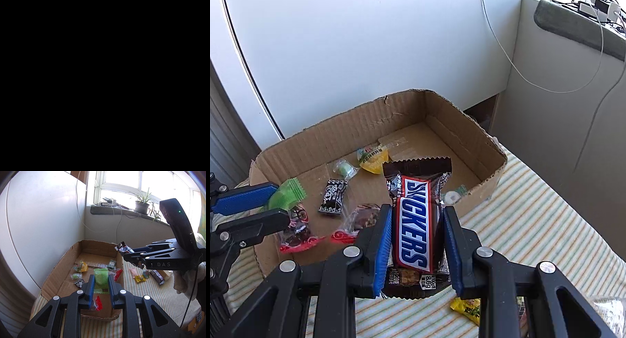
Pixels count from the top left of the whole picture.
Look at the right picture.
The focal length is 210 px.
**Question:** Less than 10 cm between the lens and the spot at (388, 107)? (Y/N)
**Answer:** N

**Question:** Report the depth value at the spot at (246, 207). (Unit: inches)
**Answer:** 4.6 in

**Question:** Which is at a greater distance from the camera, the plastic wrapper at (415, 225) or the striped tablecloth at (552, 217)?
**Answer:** the striped tablecloth

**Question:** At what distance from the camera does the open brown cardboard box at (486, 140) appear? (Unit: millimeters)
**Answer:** 217 mm

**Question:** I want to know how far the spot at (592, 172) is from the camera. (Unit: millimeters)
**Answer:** 445 mm

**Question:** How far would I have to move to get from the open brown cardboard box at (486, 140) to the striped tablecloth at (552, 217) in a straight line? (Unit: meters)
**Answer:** 0.127 m

